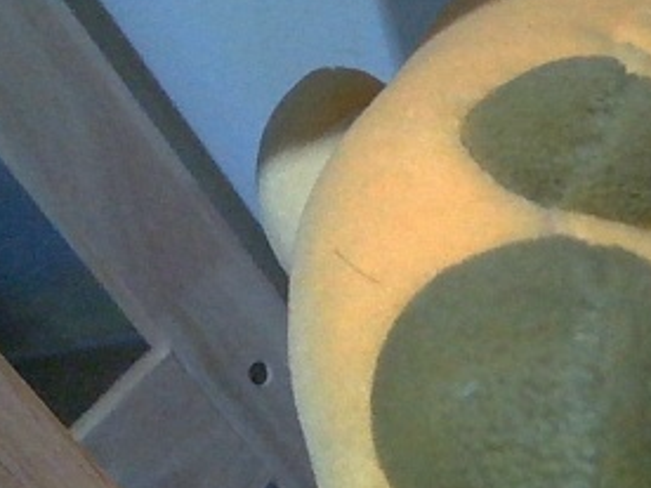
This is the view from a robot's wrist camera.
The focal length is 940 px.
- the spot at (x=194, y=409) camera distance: 44.9 centimetres
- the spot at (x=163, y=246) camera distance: 44.8 centimetres
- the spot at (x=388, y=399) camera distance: 6.2 centimetres
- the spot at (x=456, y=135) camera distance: 7.1 centimetres
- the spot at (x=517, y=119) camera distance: 6.9 centimetres
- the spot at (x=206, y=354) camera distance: 45.5 centimetres
